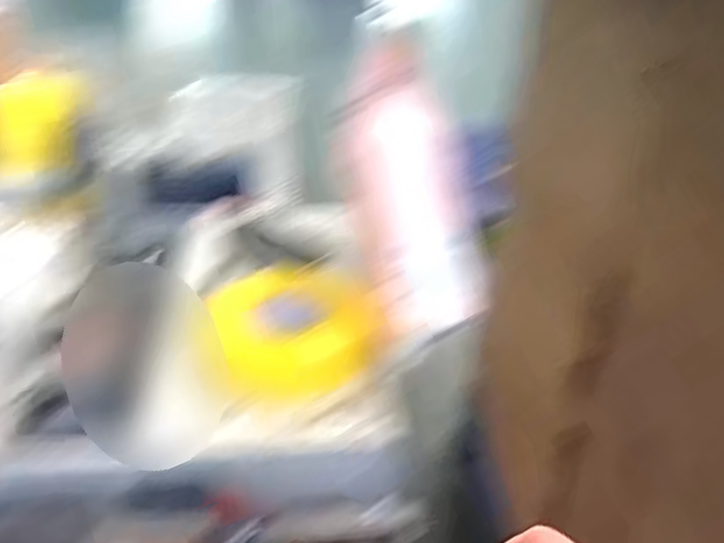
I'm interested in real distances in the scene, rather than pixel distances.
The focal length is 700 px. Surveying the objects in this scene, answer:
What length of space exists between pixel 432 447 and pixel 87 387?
3.543 ft

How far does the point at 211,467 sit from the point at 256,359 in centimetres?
17.8

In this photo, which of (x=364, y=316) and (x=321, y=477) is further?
(x=364, y=316)

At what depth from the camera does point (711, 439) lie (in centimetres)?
84.6

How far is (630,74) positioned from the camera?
44.28 inches

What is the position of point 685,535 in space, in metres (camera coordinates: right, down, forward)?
(0.412, 0.336, 0.882)

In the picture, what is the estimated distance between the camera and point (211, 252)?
3.127ft

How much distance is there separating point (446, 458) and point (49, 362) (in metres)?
1.106

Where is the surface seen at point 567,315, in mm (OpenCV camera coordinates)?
(345, 74, 1166)

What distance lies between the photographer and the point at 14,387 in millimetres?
785

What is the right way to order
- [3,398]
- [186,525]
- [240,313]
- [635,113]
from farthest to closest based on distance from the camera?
[635,113] > [240,313] > [3,398] > [186,525]

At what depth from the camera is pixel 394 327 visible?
801mm

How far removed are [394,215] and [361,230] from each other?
4.8 cm

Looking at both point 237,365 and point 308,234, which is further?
point 308,234

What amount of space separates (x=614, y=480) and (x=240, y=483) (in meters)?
0.624

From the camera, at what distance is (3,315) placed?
0.841 m

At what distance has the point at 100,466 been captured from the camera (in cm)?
68.7

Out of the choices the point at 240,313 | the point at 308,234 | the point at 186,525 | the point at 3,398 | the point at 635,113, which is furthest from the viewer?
the point at 635,113

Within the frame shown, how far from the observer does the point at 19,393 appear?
2.566 feet

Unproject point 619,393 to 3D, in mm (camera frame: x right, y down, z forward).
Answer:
(390, 185, 1051)

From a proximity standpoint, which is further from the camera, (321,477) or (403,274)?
(403,274)

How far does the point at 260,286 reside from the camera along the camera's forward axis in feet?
2.875

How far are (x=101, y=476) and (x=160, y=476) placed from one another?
0.055 meters
